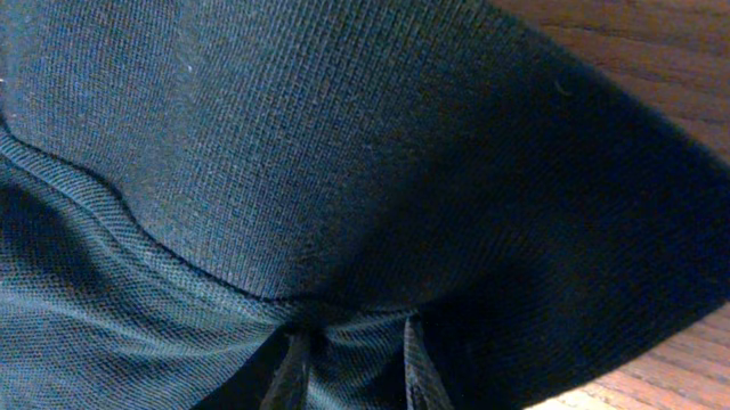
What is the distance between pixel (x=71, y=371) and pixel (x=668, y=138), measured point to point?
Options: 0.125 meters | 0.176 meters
0.176 meters
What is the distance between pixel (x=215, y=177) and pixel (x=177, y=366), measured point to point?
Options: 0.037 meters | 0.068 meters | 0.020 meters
0.068 meters
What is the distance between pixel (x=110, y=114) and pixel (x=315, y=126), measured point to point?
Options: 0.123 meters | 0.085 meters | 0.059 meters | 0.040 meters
0.059 meters
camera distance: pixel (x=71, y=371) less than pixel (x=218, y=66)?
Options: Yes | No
No
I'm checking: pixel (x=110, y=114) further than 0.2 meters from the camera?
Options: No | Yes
No
